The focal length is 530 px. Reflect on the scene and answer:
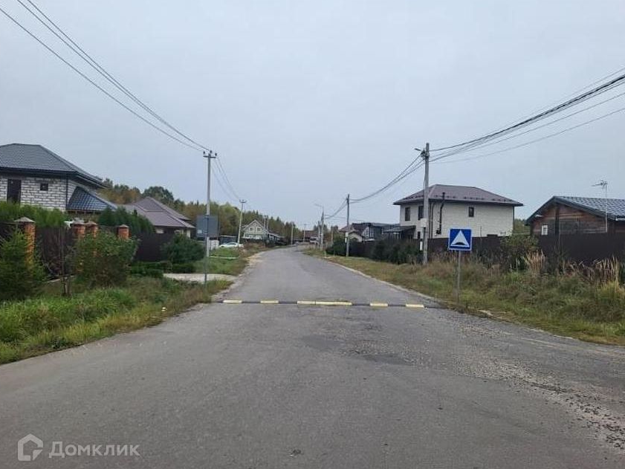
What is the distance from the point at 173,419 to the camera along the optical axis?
5239 millimetres

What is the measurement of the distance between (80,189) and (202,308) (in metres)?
26.6

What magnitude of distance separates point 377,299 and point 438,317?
170 inches

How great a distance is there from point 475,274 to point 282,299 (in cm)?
858

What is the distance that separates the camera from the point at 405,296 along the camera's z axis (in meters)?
19.4

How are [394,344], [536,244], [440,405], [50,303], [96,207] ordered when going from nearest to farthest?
[440,405] < [394,344] < [50,303] < [536,244] < [96,207]

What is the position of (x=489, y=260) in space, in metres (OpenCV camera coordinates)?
(7.76, 1.14, 23.14)

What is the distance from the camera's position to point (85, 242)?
16.4 metres

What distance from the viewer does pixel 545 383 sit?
703 cm

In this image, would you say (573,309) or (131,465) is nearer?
(131,465)

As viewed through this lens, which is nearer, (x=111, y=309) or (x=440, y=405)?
(x=440, y=405)

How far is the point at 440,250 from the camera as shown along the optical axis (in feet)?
106

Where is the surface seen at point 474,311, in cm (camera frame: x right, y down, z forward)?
(460, 217, 1497)

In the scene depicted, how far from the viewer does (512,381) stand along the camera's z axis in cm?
709

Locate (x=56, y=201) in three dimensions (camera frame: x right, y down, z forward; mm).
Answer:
(-16864, -2150, 35046)

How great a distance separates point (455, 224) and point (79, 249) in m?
40.9

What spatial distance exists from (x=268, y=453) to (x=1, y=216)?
20084 mm

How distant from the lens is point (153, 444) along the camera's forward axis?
460 cm

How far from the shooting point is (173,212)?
71.7 meters

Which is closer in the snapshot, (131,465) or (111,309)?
(131,465)

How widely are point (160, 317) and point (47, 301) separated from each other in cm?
259

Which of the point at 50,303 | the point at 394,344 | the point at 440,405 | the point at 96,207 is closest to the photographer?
the point at 440,405

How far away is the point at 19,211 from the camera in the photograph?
21.5 m
